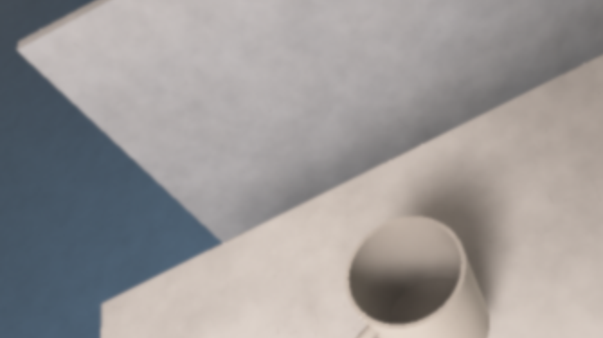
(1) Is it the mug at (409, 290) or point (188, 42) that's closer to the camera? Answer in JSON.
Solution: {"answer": "mug at (409, 290)"}
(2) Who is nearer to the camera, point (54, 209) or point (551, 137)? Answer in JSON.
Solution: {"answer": "point (551, 137)"}
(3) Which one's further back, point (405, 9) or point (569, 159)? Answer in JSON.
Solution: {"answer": "point (405, 9)"}
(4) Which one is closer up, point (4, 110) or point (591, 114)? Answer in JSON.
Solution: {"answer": "point (591, 114)"}
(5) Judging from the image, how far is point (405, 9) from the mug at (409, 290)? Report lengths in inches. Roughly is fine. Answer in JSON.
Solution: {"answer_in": 19}
